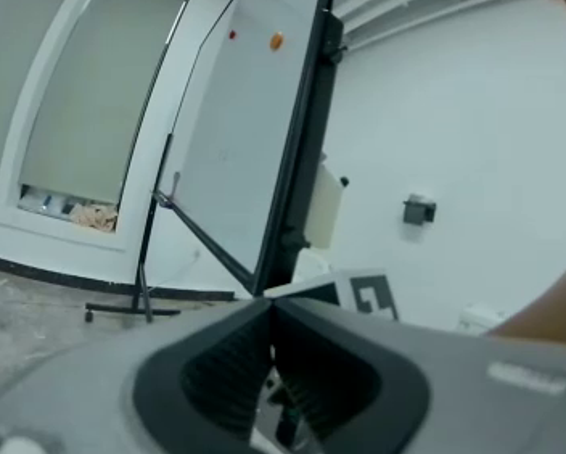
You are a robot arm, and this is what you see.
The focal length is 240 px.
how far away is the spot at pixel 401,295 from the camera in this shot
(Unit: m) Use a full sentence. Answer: From where the picture was taken, the spot at pixel 401,295 is about 1.403 metres away.
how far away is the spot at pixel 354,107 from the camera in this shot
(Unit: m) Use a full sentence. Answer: From where the picture was taken, the spot at pixel 354,107 is about 1.840 metres away.
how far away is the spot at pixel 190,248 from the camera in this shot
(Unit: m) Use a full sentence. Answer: From where the picture was taken, the spot at pixel 190,248 is about 1.660 metres away.
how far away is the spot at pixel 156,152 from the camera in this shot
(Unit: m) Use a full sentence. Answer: From where the picture was taken, the spot at pixel 156,152 is about 1.437 metres away.
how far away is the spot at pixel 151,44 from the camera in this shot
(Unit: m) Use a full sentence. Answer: From where the picture was taken, the spot at pixel 151,44 is about 1.279 metres away.
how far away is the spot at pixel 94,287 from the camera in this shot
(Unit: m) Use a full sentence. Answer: From where the picture was taken, the spot at pixel 94,287 is about 1.334 metres away.
